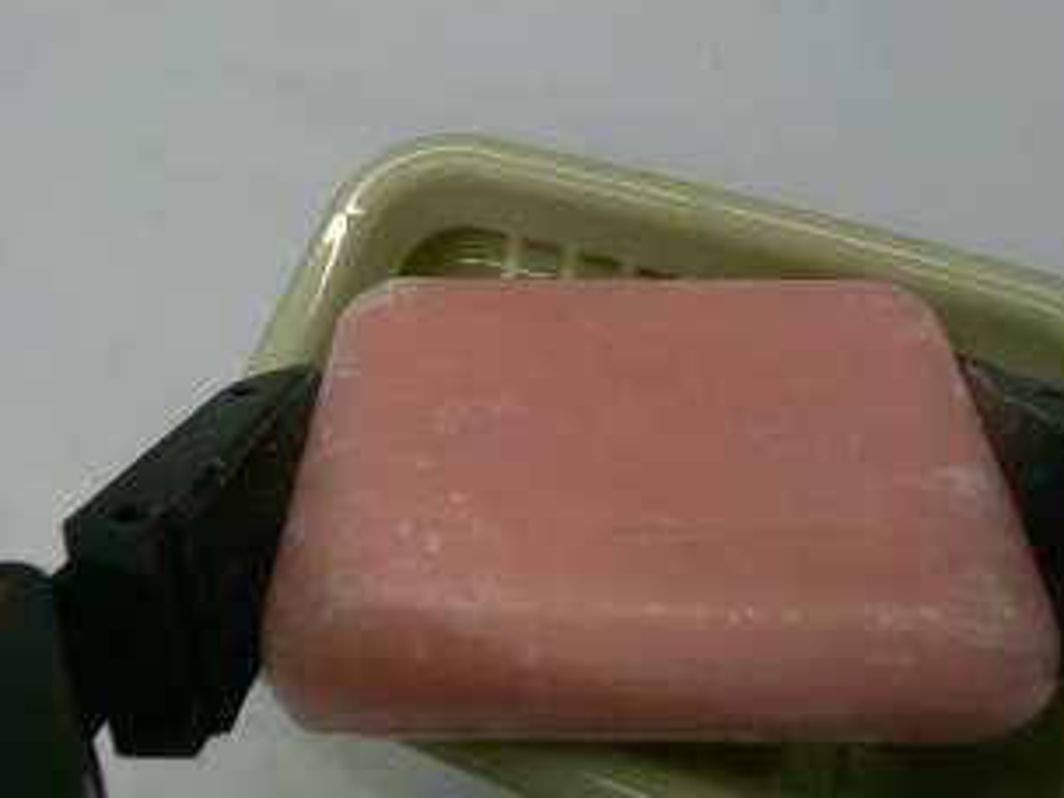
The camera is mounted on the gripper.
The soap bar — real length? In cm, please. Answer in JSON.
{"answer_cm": 6.9}
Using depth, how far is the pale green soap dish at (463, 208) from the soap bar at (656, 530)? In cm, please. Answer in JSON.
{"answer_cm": 7.4}
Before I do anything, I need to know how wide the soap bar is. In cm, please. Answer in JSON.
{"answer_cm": 4.7}
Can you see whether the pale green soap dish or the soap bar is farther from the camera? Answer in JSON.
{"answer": "pale green soap dish"}
